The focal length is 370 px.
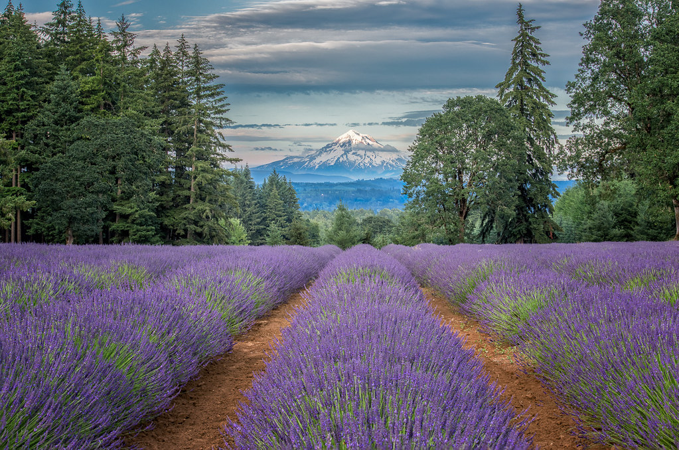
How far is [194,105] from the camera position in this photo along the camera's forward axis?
27.9m

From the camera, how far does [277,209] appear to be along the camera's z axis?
67312 mm

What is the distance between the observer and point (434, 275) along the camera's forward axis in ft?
24.3

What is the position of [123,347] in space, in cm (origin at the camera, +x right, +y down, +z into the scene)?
(-132, 75, 227)

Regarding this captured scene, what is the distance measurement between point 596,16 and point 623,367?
2236cm

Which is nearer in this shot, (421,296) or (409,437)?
(409,437)

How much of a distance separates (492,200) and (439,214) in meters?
2.95

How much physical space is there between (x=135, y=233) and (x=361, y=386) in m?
24.4

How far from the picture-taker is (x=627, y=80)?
17641 mm

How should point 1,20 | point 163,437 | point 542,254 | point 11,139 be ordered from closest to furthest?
point 163,437
point 542,254
point 11,139
point 1,20

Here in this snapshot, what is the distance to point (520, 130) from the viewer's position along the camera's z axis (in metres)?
21.2

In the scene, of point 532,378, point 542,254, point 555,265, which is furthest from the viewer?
point 542,254

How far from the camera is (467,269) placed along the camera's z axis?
253 inches

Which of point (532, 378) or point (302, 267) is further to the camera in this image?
point (302, 267)

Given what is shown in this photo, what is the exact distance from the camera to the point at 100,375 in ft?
6.33

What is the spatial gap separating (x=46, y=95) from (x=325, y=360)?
31003mm

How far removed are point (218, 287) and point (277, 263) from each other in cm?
277

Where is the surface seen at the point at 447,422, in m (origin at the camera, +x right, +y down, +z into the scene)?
(0.39, 0.72, 1.35)

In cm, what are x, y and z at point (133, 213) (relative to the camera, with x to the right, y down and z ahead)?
(-1292, -73, 2327)

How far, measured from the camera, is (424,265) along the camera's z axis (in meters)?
8.83

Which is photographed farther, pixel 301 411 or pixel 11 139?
pixel 11 139

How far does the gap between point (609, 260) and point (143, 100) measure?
1182 inches

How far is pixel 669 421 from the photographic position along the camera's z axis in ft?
5.48
